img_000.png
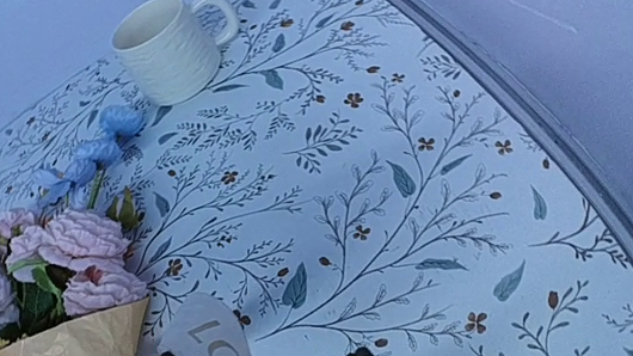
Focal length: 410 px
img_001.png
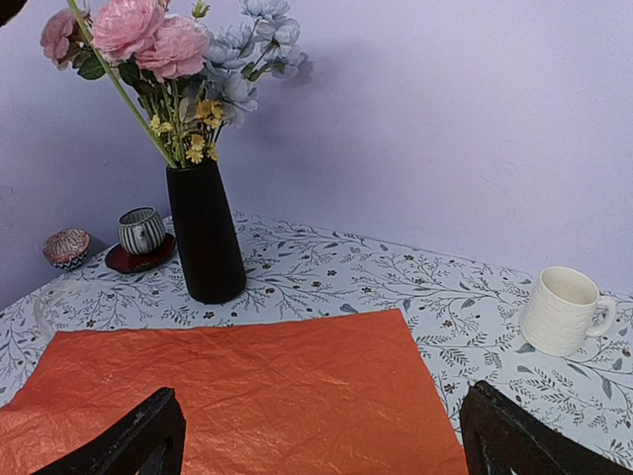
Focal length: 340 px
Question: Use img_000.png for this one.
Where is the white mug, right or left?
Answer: left

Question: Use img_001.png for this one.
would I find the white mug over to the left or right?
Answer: right

